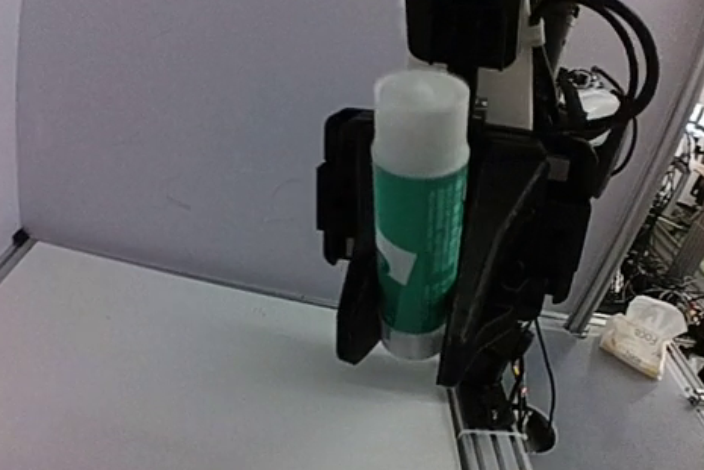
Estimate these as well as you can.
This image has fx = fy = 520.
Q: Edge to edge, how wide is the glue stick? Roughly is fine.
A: 18mm
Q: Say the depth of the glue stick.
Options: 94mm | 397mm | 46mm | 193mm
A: 94mm
